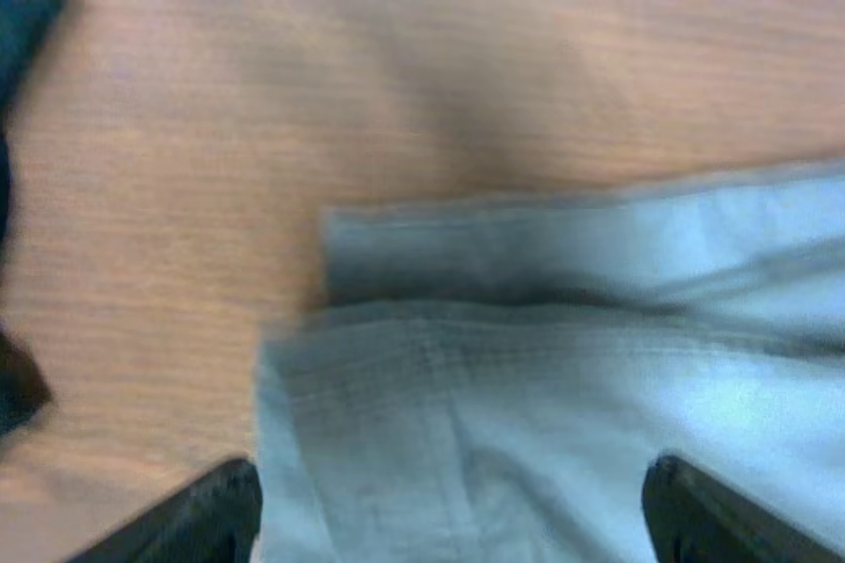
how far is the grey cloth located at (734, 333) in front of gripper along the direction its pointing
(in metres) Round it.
0.11 m

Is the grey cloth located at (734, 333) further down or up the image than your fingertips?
up

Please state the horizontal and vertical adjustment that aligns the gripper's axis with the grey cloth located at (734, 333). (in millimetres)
110 mm right; 32 mm down

